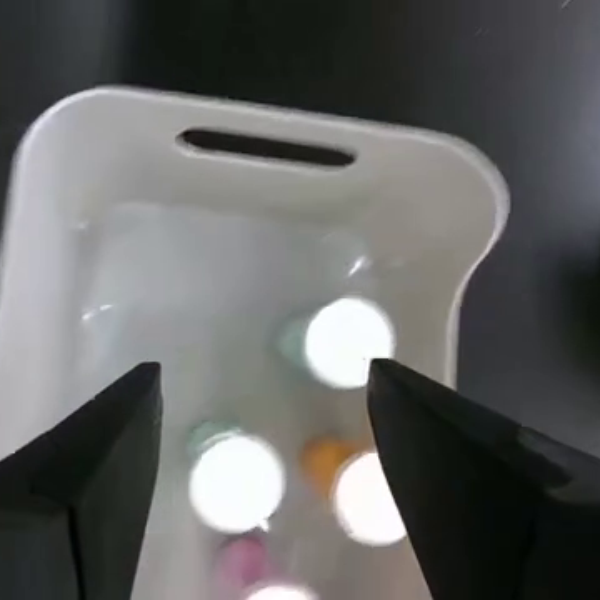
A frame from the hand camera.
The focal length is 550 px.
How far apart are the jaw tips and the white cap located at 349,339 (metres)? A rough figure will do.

0.06 metres

